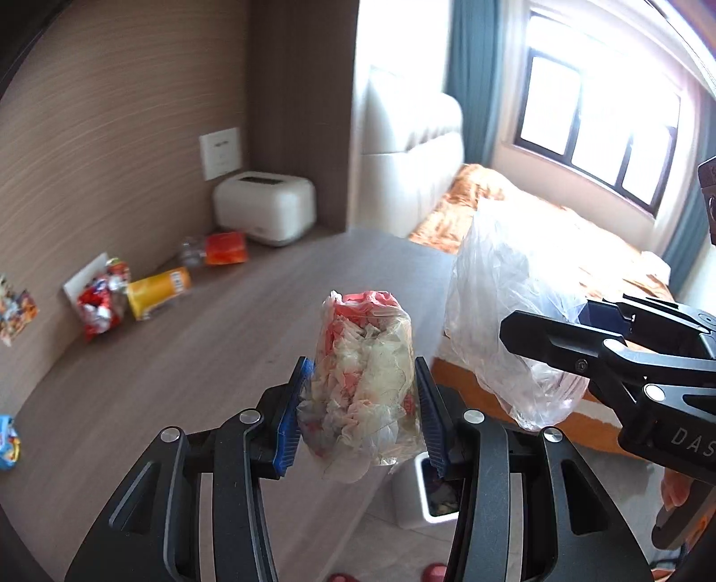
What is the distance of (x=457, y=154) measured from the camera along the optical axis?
1.510 meters

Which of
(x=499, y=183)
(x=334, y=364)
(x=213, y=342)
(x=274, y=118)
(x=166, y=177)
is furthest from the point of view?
(x=499, y=183)

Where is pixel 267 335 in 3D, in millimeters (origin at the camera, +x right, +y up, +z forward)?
(-101, -40, 294)

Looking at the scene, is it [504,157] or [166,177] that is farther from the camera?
[504,157]

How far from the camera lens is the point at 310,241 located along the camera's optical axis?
0.446m

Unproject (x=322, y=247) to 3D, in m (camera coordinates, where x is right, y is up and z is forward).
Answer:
(-0.056, 0.082, 0.431)

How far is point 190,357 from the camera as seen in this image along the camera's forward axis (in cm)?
26.0

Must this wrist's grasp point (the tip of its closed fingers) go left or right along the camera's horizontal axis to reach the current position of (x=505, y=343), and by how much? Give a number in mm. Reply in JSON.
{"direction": "right", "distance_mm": 57}

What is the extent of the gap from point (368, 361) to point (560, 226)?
178.3 cm

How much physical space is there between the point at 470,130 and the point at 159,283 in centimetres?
227.9

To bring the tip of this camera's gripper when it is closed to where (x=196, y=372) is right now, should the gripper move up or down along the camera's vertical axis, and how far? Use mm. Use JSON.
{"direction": "down", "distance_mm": 42}

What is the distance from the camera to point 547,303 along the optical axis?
0.293 feet

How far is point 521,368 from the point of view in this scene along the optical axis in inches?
3.71

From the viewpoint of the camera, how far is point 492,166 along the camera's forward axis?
1.938 metres

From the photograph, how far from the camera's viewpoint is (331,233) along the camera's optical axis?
467 millimetres

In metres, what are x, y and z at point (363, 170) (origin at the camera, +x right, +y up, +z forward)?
(0.013, 0.311, 0.614)

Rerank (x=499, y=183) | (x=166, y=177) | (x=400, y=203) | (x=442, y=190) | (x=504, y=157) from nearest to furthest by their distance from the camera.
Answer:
(x=166, y=177) < (x=400, y=203) < (x=442, y=190) < (x=499, y=183) < (x=504, y=157)

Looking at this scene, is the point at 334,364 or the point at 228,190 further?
the point at 228,190

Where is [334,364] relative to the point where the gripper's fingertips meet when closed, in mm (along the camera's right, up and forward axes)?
(-8, 14, -42)

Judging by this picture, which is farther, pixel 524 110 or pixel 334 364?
pixel 524 110

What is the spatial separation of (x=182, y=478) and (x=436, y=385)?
0.288ft

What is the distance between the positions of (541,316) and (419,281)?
30.2 centimetres

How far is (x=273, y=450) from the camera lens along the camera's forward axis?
66 millimetres

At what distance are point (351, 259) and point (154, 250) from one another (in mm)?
326

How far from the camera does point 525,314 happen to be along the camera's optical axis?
89 mm

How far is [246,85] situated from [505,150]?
2.206 metres

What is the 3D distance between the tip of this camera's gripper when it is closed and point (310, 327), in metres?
0.185
